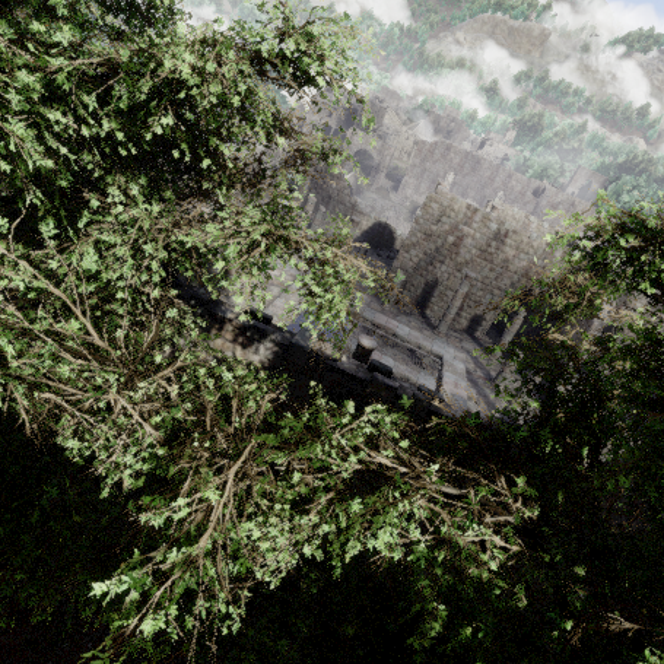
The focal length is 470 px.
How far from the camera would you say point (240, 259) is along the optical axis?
6.67 metres

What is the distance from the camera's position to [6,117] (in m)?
4.66

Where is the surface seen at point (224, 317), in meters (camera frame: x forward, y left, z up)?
(10.54, 2.38, 0.30)

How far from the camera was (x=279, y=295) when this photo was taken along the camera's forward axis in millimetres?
23784

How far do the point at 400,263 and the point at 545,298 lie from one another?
23.0 m

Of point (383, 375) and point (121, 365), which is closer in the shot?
point (121, 365)

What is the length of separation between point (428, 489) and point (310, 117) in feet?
286

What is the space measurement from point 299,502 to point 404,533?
36.4 inches

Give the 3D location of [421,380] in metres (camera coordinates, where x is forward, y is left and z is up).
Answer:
(21.91, -4.26, -2.31)

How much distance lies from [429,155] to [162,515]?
76753 millimetres

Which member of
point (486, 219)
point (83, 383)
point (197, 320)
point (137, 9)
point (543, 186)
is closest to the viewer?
point (83, 383)

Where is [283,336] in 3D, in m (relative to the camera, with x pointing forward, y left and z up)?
(10.72, 1.08, -0.12)

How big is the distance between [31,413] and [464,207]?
26.1m

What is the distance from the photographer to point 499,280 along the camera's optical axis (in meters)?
28.0

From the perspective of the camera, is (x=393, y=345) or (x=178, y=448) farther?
(x=393, y=345)

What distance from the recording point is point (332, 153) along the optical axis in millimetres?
8605

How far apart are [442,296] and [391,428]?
2516 centimetres

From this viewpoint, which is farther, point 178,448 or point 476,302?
point 476,302

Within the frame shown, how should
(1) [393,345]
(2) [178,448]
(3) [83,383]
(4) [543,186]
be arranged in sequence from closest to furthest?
1. (2) [178,448]
2. (3) [83,383]
3. (1) [393,345]
4. (4) [543,186]

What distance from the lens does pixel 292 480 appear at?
408cm

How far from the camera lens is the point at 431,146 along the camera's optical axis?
72.3 m

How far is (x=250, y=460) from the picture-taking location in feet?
12.8

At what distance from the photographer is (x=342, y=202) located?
3832 centimetres
